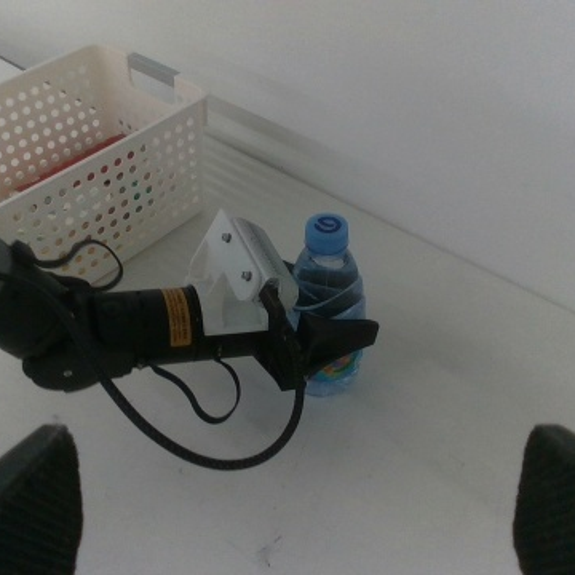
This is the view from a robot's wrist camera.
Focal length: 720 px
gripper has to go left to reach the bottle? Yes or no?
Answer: No
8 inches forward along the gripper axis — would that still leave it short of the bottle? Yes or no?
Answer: Yes
